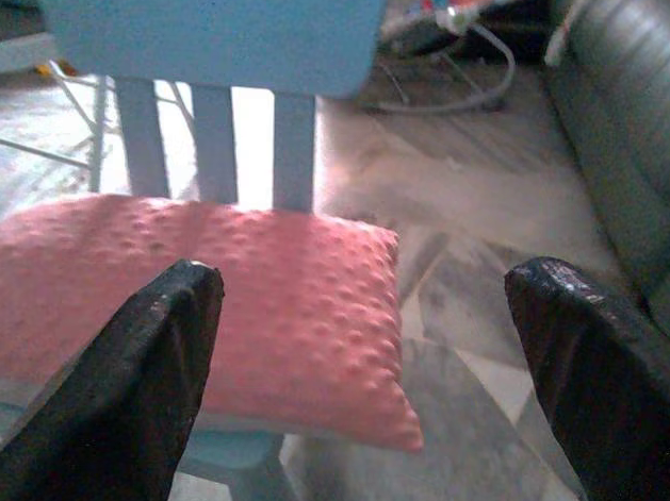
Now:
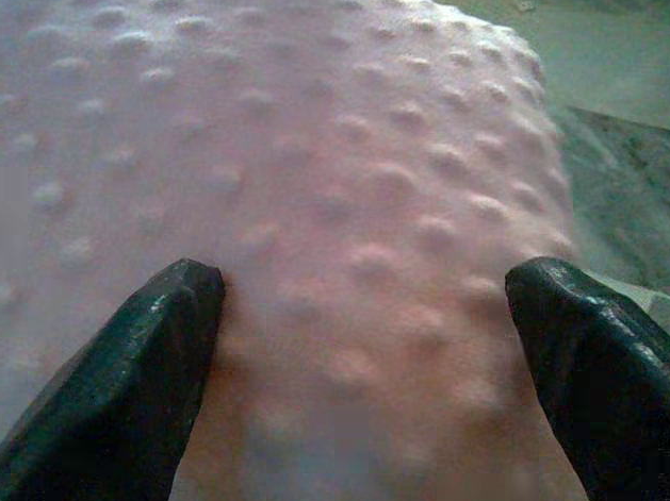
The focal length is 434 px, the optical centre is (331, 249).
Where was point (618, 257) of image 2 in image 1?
[509, 353]
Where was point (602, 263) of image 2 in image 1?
[498, 356]
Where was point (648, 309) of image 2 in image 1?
[527, 389]
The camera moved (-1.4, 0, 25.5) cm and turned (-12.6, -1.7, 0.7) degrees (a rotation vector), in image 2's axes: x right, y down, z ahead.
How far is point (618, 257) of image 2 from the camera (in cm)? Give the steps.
Same point in image 1: (509, 353)
Lens distortion: small
Corrected for the turn = (509, 353) rotated by (12.6, 1.7, -0.7) degrees = (520, 254)
Parallax in x = 520 − 618 = -98 px
Pixels from centre = 520 − 331 = 189 px
Depth = (focal length × move right − pixels from centre × move ahead) / parallax = (434 × (-1.4) − 189 × 25.5) / (-98) = (-607.6 − 4819.5) / (-98) = -5427.1 / (-98) = 55.4 cm
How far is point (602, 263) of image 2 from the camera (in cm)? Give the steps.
Same point in image 1: (498, 356)
Lens distortion: small
Corrected for the turn = (498, 356) rotated by (12.6, 1.7, -0.7) degrees = (509, 257)
Parallax in x = 509 − 602 = -93 px
Pixels from centre = 509 − 331 = 178 px
Depth = (focal length × move right − pixels from centre × move ahead) / parallax = (434 × (-1.4) − 178 × 25.5) / (-93) = (-607.6 − 4539) / (-93) = -5146.6 / (-93) = 55.3 cm
